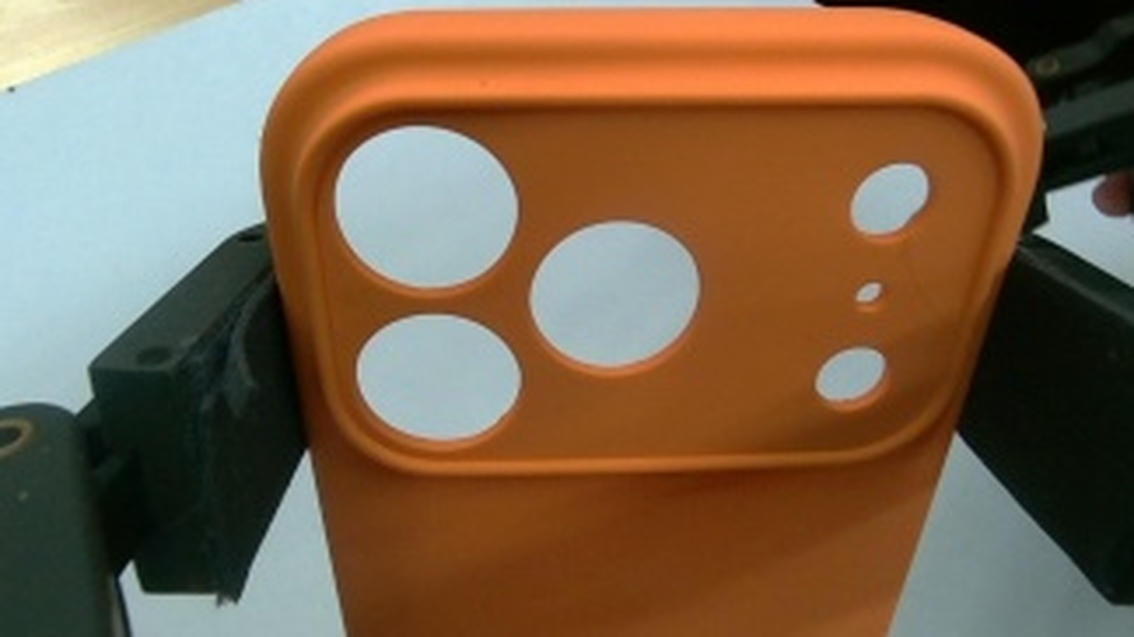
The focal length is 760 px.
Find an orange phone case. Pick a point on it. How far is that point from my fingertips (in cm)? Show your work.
Where the fingertips would meet: at (613, 258), depth ≈ 11.2 cm
Orange phone case: at (677, 516), depth ≈ 9.2 cm
Forward = object depth - fingertip depth = 9.2 - 11.2 = -2.0 cm
Right of the fingertips ≈ 0.6 cm
Down from the fingertips ≈ 3.1 cm
Straight-line distance = √(forward² + right² + down²) = √((-2.0)² + 0.6² + 3.1²) = 3.7 cm
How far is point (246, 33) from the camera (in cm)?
37.3
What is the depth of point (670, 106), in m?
0.071
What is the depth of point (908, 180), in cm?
39.3
